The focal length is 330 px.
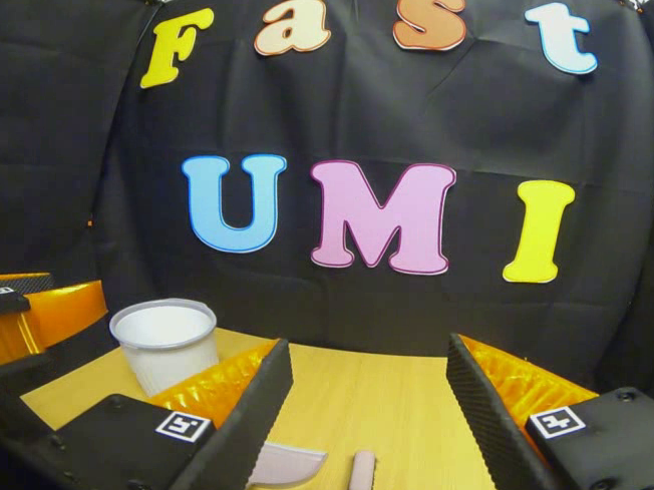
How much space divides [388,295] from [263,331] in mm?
390

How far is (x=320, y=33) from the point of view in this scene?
1.993 feet

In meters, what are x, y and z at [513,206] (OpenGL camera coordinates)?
(0.410, 0.088, -0.620)

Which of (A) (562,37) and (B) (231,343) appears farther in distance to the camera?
(B) (231,343)

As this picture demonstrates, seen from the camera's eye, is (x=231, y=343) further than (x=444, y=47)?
Yes

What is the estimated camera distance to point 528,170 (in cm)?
58.8

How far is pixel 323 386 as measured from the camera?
64.7cm

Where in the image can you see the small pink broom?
(356, 487)

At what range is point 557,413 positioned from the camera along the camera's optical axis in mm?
65

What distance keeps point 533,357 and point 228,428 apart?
0.91 metres

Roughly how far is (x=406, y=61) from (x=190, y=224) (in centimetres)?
74.2

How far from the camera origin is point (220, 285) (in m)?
0.89

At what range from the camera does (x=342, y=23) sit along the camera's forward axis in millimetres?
592

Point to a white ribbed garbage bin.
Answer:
(166, 341)

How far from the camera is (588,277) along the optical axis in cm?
60.5

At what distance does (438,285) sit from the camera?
0.72 metres

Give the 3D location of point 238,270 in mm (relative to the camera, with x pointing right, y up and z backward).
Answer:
(-244, -81, -857)

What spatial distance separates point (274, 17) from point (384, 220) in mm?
660

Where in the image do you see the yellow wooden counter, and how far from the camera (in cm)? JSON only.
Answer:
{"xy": [391, 405], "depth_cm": 56.9}
